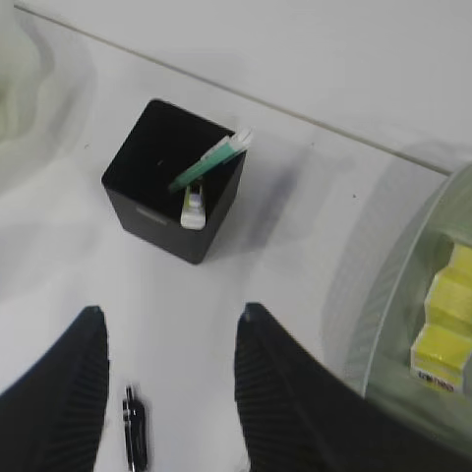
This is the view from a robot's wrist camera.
Question: What is the depth gap between the gripper fingertips and the black pen, along the approach direction only?
Answer: 0.166 m

Question: Aligning with the black pen. Lateral correction? Vertical correction?
Answer: left: 0.023 m and down: 0.198 m

